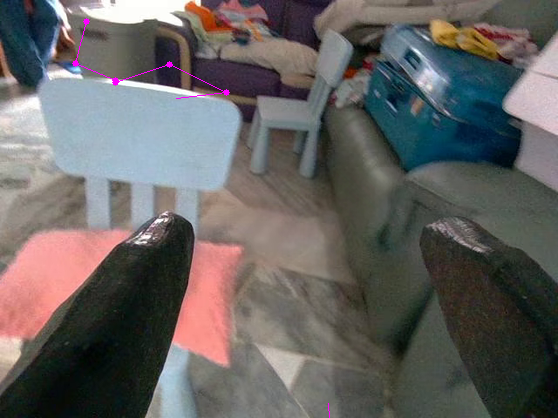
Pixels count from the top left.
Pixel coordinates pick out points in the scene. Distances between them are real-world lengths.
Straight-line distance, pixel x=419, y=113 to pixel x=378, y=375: 0.687 m.
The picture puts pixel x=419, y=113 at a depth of 0.904 m.
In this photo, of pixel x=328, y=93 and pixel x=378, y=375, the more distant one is pixel x=328, y=93.
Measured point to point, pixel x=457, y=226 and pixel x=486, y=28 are 1.589 m apart.
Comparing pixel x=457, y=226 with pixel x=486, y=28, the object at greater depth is pixel x=486, y=28.
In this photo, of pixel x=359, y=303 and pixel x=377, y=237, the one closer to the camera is pixel x=377, y=237.
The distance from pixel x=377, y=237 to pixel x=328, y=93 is 0.829 m.
